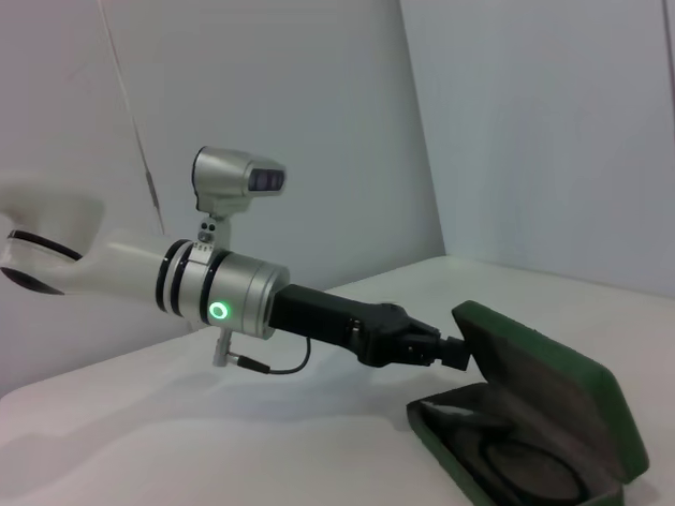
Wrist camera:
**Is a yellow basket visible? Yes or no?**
no

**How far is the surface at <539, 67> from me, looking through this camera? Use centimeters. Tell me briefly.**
In camera coordinates, the surface at <539, 67> has a depth of 62.1 centimetres.

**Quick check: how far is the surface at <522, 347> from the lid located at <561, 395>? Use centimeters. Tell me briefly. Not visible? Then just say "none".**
The distance of the surface at <522, 347> from the lid located at <561, 395> is about 3.4 centimetres.

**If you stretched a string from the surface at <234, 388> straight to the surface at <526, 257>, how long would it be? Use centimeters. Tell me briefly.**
Going straight from the surface at <234, 388> to the surface at <526, 257> covers 36.3 centimetres.

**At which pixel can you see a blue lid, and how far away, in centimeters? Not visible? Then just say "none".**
none

